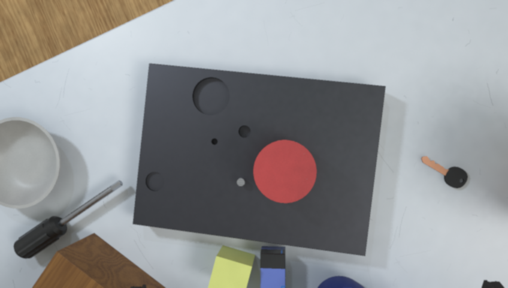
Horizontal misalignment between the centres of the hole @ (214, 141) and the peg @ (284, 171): 6.8 centimeters
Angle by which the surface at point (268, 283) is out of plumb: 90 deg
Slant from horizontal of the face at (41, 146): 1 deg
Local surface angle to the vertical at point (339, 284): 8 deg
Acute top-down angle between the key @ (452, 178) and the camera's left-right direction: 31 deg
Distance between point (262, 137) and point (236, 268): 11.8 centimeters
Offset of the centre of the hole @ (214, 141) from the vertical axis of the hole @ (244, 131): 2.9 centimeters
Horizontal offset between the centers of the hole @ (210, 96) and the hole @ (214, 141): 4.1 centimeters
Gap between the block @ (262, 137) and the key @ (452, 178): 4.5 centimeters
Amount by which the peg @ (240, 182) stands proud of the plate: 0.8 centimeters
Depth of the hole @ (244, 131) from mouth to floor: 0.8 centimeters
